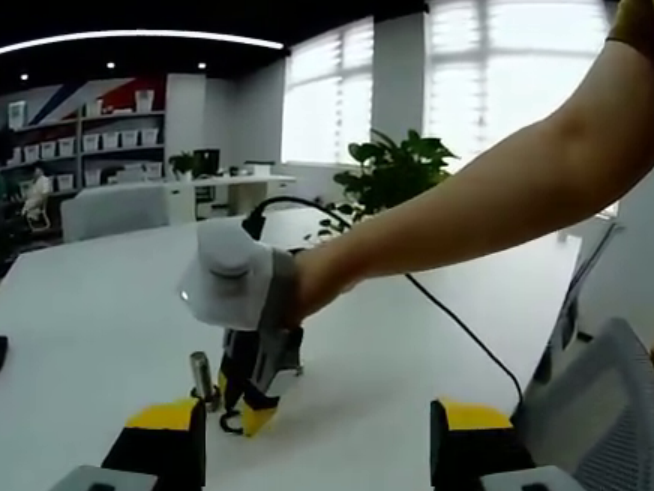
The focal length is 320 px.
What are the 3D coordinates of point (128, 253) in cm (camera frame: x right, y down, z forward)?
(-57.3, 1.4, 78.7)

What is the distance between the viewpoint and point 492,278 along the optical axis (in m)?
0.769

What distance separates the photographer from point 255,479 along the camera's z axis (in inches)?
8.46

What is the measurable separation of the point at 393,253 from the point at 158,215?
3.653ft

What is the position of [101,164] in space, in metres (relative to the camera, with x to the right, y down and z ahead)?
(-2.902, -1.119, 3.260)

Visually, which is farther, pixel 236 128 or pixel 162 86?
pixel 236 128

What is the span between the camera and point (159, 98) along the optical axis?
3.726m

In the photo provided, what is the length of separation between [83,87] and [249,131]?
2.694m

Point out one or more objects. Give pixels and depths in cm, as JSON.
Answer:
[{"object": "large bolt", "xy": [204, 376], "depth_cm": 28.0}]

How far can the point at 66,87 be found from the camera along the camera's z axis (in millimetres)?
2849

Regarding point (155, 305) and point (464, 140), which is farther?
point (464, 140)

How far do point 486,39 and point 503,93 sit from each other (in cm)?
49.4

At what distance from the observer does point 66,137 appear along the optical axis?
289.7 cm

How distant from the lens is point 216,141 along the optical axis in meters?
4.591

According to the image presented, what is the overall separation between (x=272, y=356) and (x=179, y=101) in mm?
4770

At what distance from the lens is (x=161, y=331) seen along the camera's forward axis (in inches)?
17.04

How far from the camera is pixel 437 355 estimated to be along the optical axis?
42.8cm
